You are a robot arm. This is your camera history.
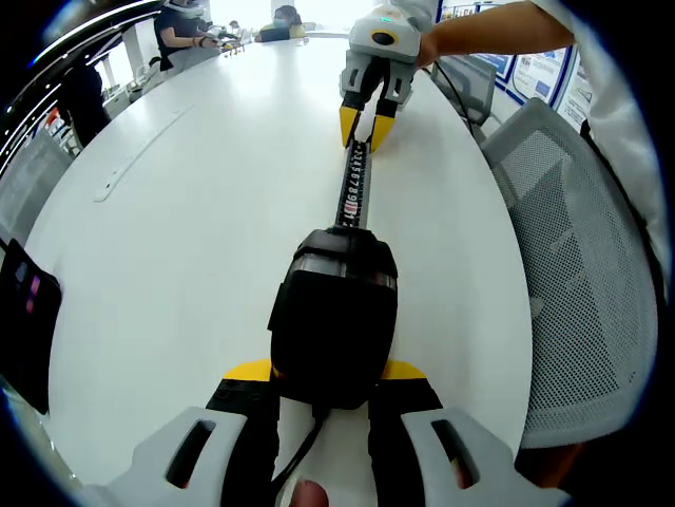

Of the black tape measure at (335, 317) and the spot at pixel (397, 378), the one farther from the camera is the spot at pixel (397, 378).
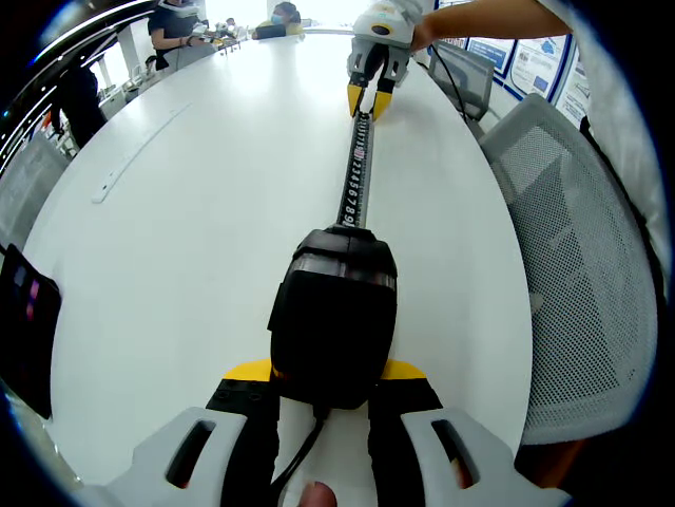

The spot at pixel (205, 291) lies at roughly 16 cm from the camera.
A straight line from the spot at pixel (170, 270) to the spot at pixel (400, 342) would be 21 cm long.
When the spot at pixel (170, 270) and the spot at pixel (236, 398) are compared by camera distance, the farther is the spot at pixel (170, 270).
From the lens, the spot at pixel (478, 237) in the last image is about 20 cm away.
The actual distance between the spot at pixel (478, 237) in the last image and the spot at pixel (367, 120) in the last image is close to 21 cm.
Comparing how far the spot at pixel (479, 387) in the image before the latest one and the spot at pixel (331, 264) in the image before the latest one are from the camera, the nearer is the spot at pixel (331, 264) in the image before the latest one.
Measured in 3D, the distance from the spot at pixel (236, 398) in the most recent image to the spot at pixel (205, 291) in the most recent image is 12 cm.
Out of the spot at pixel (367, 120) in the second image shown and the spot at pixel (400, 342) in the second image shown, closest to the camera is the spot at pixel (400, 342) in the second image shown.
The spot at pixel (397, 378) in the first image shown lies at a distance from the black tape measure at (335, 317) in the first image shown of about 5 cm.
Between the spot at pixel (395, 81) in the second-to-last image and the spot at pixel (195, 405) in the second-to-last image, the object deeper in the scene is the spot at pixel (395, 81) in the second-to-last image.
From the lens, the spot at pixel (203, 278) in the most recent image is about 17 cm away.
